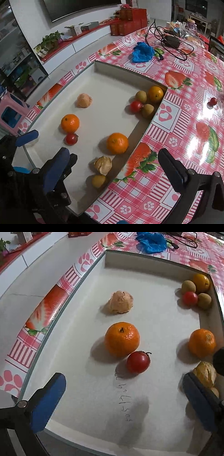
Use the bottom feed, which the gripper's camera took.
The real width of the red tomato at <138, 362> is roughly 2.4 centimetres.
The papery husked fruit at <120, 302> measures 3.1 centimetres across.
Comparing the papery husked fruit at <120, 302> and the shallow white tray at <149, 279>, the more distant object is the shallow white tray.
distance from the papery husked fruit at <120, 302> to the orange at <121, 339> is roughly 6.1 centimetres
